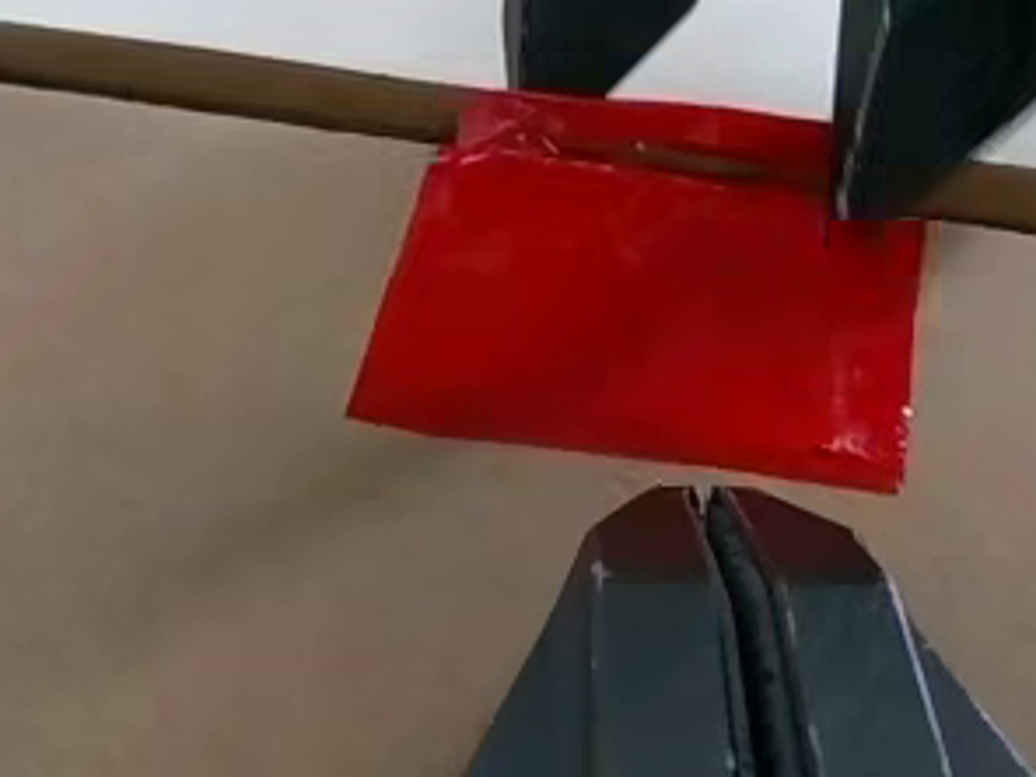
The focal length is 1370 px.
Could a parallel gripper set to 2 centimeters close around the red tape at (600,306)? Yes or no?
No
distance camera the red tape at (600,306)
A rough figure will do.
12 centimeters
